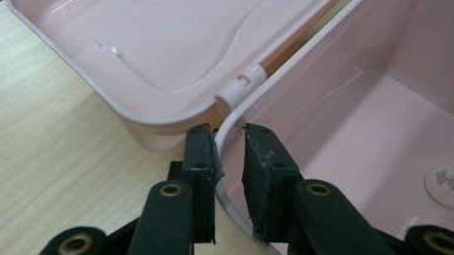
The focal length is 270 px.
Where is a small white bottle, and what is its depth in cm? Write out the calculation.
Location: (449, 180)
Endpoints: (448, 165), (448, 206)
Size in pixels = 206 - 165 = 41 px
Real size ≈ 3.1 cm
Depth = focal length · real size / size in pixels = 270 · 3.1 / 41 = 20.4 cm
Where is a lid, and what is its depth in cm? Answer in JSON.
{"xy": [156, 35], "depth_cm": 17.3}
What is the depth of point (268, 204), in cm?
7.5
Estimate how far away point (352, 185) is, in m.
0.21
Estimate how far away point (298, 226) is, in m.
0.07
